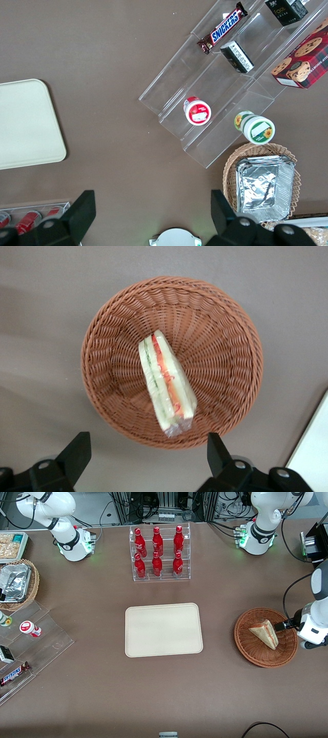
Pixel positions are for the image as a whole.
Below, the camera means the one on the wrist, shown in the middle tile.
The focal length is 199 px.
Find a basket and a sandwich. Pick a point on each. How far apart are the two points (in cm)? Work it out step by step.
Basket: pixel (103, 344), depth ≈ 33.3 cm
Sandwich: pixel (165, 381), depth ≈ 28.4 cm
Difference in the image plane ≈ 12.0 cm
Depth difference = 33.3 − 28.4 = 4.9 cm
Distance = √(difference in the image plane² + depth difference²) = √(12.0² + 4.9²) = 13.0 cm
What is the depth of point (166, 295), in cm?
29.9
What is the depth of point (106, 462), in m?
0.46
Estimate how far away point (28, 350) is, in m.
0.38
